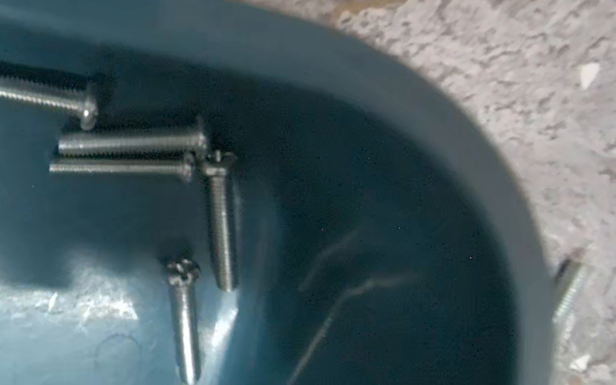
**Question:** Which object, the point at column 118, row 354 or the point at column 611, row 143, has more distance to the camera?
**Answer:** The point at column 611, row 143

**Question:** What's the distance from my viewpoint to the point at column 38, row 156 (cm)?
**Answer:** 9.9 cm

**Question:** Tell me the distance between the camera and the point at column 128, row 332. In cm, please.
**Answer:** 12.4 cm

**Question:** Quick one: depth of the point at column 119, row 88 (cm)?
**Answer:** 10.1 cm

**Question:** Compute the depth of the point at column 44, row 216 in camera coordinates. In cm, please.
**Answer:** 10.4 cm

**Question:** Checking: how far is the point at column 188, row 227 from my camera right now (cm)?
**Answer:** 12.1 cm

